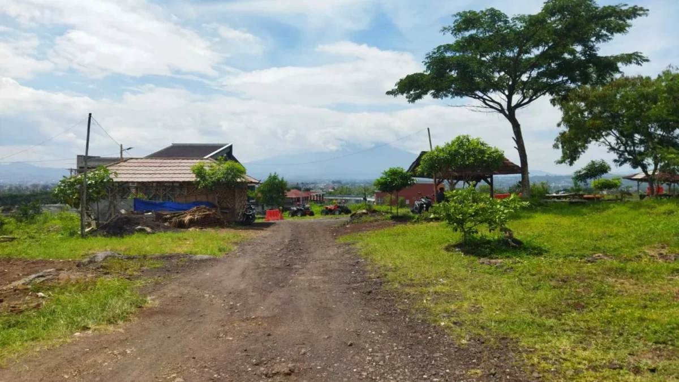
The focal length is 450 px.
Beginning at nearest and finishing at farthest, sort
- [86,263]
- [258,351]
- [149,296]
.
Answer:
[258,351] → [149,296] → [86,263]

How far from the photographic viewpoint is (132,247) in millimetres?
14070

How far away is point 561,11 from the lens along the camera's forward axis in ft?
64.3

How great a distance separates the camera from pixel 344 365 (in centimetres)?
484

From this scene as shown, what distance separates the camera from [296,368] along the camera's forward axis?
15.6 feet

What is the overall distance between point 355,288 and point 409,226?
1073cm

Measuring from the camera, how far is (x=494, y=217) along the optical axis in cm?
1128

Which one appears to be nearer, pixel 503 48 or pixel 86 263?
pixel 86 263

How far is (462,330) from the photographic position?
578cm

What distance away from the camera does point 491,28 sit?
2073cm

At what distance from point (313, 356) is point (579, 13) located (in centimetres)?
2033

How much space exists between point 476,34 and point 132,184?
751 inches

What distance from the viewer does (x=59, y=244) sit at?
15.5 m

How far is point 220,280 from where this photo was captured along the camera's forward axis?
9.54 m

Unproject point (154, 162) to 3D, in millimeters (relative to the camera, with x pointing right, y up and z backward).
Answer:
(-10861, 1691, -26312)

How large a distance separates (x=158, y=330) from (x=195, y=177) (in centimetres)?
1919

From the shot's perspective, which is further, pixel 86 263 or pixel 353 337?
pixel 86 263

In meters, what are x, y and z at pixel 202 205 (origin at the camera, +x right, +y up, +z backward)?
(-7.28, -0.75, -23.91)

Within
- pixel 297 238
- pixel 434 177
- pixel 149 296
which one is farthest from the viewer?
pixel 434 177

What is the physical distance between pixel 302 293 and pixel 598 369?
5033 millimetres

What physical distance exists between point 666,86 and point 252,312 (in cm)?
2022

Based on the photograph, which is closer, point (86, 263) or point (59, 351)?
point (59, 351)

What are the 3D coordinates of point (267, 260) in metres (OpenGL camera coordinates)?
(-1.98, -1.91, -12.43)
